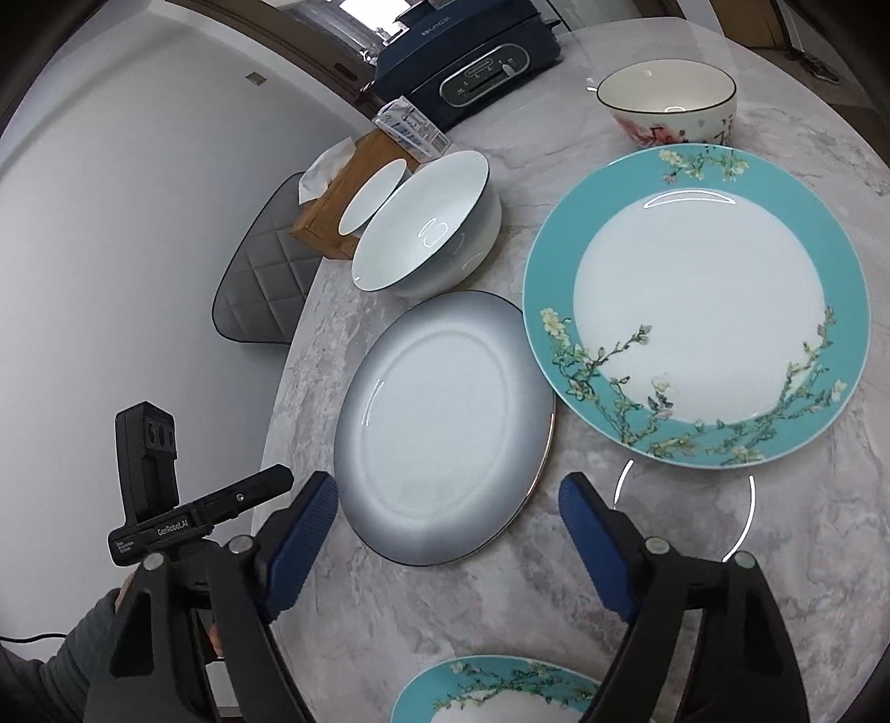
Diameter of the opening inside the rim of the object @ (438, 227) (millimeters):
147mm
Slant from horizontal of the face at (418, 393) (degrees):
5 degrees
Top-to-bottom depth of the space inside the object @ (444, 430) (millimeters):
14mm
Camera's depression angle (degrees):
42 degrees
